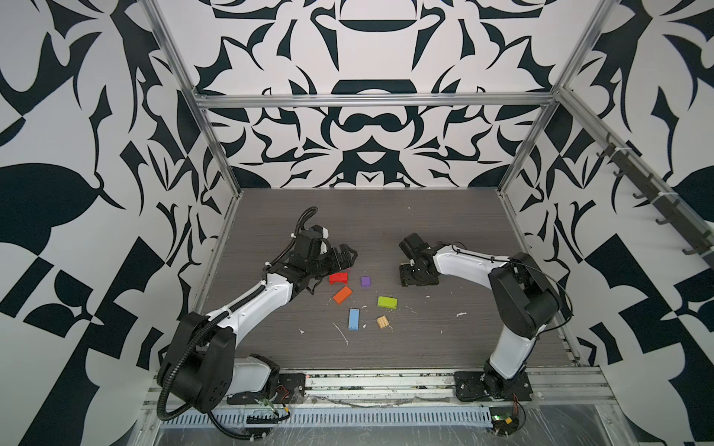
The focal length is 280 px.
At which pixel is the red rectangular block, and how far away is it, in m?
(341, 277), 0.937 m
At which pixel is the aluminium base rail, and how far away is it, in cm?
(347, 390), 76.2 cm
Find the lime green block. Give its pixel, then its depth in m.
(383, 301), 0.901 m
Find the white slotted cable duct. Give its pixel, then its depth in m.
(455, 415), 0.719 m
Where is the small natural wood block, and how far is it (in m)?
(382, 321), 0.860 m
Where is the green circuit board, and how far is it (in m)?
(505, 421), 0.713 m
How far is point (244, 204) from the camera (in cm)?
123.8
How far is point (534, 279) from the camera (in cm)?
51.0
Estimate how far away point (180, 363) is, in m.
0.379
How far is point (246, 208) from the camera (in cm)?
120.6
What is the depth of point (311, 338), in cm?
85.2
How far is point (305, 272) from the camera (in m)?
0.662
